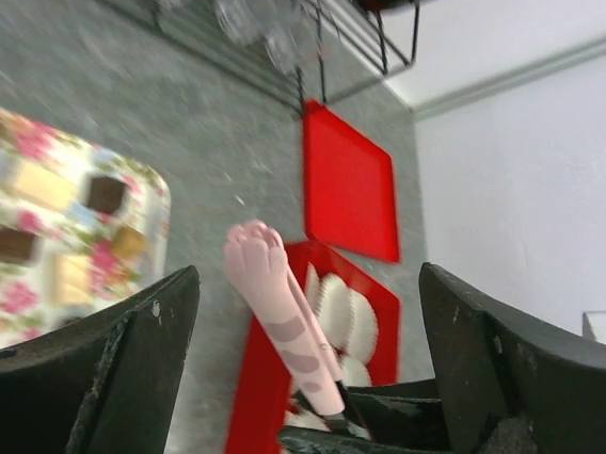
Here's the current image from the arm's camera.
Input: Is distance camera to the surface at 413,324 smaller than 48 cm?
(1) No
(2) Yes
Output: 1
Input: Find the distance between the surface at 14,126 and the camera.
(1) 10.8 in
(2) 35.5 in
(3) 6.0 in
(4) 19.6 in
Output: 1
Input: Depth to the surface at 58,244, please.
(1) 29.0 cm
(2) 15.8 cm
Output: 1
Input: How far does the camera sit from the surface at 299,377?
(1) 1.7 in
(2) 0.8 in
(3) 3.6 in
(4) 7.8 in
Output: 4
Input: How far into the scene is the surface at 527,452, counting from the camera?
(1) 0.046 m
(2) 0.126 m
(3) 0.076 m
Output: 3
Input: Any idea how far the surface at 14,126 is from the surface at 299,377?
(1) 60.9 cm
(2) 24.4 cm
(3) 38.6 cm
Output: 2
